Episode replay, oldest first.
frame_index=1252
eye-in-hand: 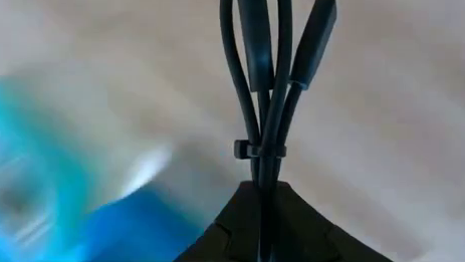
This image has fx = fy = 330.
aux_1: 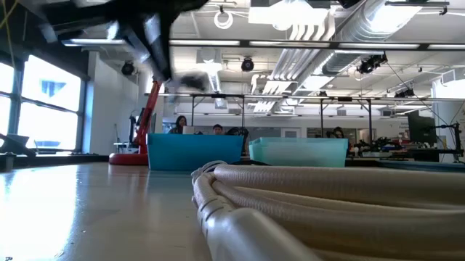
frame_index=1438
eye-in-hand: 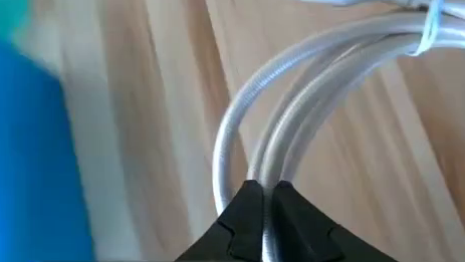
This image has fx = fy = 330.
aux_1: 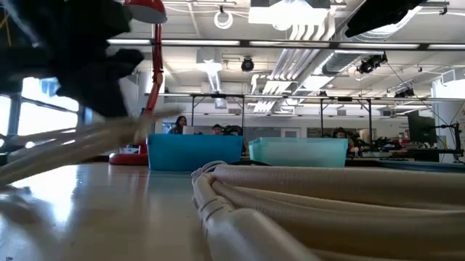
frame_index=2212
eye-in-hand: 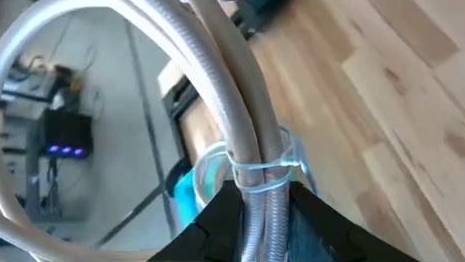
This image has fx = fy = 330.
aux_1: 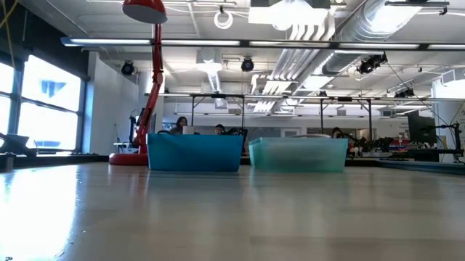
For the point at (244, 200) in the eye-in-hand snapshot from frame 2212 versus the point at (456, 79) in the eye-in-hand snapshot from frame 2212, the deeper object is the point at (456, 79) in the eye-in-hand snapshot from frame 2212.
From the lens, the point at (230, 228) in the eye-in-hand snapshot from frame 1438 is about 7 cm away.
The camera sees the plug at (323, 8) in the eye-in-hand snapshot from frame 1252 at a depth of 10 cm.
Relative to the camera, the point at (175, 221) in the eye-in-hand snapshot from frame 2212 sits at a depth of 223 cm.
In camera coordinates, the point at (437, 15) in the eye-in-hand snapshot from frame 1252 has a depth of 16 cm.
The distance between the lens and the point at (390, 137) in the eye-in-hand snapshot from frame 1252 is 19 cm.
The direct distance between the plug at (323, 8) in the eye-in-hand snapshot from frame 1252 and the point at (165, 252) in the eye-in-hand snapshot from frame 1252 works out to 23 cm.
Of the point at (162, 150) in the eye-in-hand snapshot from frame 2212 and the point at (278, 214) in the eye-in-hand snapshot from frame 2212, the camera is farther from the point at (162, 150) in the eye-in-hand snapshot from frame 2212.
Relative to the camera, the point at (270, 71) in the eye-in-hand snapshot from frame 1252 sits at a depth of 10 cm.
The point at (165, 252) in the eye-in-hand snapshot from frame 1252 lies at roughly 26 cm from the camera.
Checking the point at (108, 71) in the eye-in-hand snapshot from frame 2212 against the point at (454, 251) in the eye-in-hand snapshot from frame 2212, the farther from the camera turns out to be the point at (108, 71) in the eye-in-hand snapshot from frame 2212.
